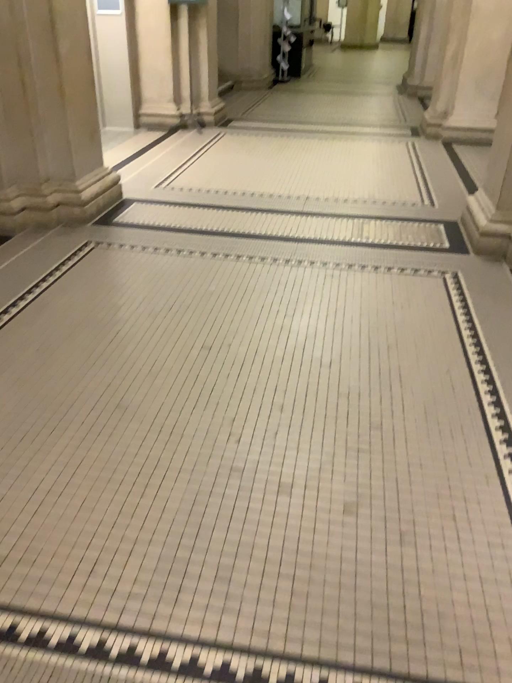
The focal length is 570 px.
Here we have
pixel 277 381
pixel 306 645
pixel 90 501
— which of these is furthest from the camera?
pixel 277 381

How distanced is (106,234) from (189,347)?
1.69 metres

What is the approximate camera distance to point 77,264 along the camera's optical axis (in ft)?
11.7

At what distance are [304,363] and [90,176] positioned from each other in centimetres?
261

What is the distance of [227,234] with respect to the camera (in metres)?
4.05

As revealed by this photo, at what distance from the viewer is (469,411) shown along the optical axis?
233 centimetres

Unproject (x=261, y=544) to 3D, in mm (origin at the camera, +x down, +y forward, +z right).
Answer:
(632, 1705, 19)

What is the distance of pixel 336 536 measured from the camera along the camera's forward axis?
1740 millimetres

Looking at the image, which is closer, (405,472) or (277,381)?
(405,472)

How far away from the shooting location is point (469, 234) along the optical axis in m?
4.00

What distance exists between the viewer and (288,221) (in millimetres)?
4355

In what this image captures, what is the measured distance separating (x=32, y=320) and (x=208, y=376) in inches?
41.5

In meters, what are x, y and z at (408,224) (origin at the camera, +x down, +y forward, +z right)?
(-0.84, 4.34, 1.17)

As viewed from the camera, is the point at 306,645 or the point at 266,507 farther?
the point at 266,507

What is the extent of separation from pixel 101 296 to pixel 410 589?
7.33ft

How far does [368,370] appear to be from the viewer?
2.56 meters

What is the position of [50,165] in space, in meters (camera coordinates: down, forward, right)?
(-1.20, 4.04, -1.46)

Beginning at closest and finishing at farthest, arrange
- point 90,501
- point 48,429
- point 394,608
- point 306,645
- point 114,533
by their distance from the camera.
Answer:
point 306,645
point 394,608
point 114,533
point 90,501
point 48,429

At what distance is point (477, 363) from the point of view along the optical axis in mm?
2631

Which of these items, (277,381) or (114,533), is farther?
(277,381)

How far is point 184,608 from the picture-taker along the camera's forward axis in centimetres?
152

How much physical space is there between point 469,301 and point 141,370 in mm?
1880

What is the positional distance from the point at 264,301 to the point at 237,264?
55cm
